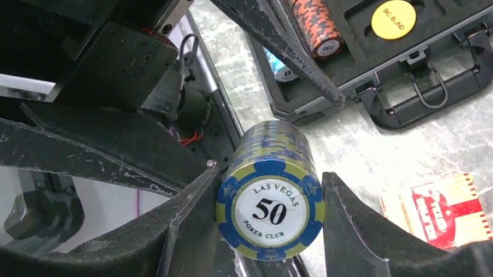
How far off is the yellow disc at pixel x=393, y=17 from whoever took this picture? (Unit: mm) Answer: The depth is 414 millimeters.
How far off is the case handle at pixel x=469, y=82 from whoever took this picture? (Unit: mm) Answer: The depth is 384 millimeters.
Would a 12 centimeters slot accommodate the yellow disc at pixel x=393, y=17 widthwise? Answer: Yep.
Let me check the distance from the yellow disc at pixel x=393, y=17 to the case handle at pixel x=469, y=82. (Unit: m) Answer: It comes to 0.108 meters.
